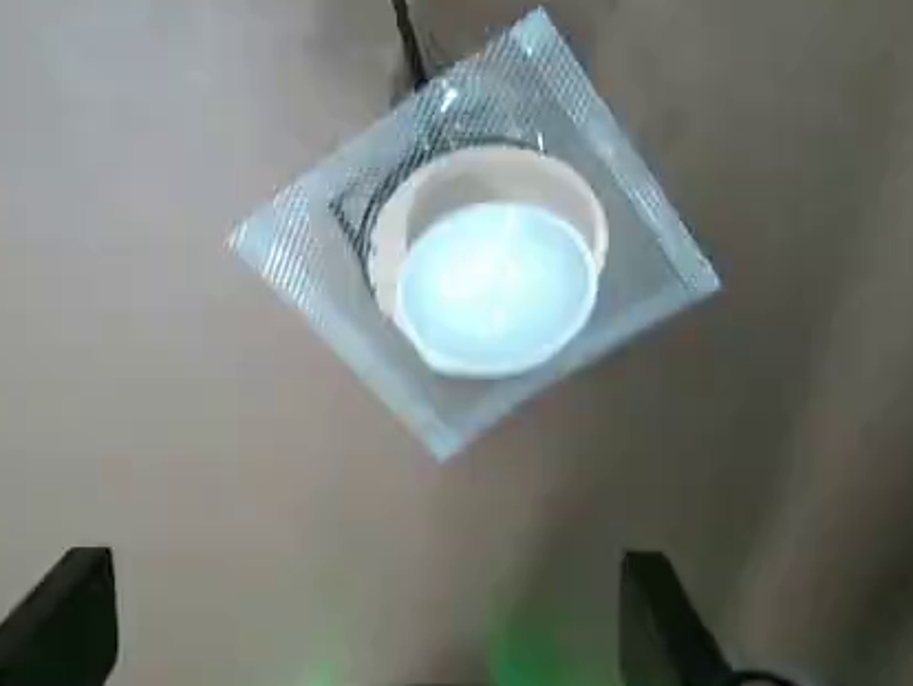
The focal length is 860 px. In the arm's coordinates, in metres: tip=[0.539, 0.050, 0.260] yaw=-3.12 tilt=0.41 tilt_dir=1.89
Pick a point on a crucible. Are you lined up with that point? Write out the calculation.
Crucible: at (486, 276)
Spot straight below the gripper: (344, 225)
Gap right in the image ≈ 0.043 m
Gap up in the image ≈ -0.009 m
Image right, in the arm's axes = (cos(yaw), sin(yaw)) = (cos(-3.12), sin(-3.12)) = (-1.000, -0.022)
Image up, in the arm's axes = (-sin(yaw), cos(yaw)) = (0.022, -1.000)
Move = gap right × image right + gap up × image up = 0.043 × (-1.000, -0.022) + (-0.009) × (0.022, -1.000) = (-0.043, 0.008) m
Target = tip + move = (0.539, 0.050) + (-0.043, 0.008) = (0.496, 0.058) m
Length of the move = √((-0.043)² + 0.008²) = 0.044 m
Lined up (within 0.02 m)? 0.044 ≥ 0.02, so no
